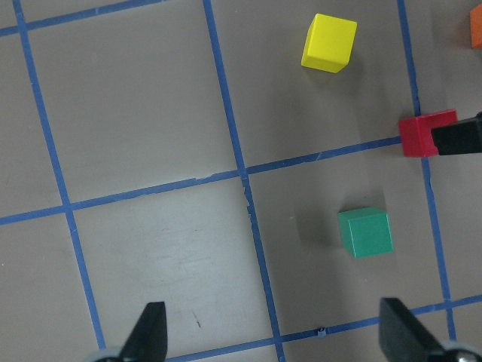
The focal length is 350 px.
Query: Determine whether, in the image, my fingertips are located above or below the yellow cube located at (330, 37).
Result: below
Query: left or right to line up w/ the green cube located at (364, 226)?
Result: right
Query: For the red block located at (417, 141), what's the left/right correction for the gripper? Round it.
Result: right by 20 cm
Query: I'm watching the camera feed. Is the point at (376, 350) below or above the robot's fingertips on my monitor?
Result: below
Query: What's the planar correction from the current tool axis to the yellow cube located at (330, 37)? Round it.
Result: right by 9 cm / up by 19 cm
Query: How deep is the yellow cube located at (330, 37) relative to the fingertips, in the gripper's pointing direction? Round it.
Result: roughly 26 cm
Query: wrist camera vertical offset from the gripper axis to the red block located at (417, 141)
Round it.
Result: up by 8 cm
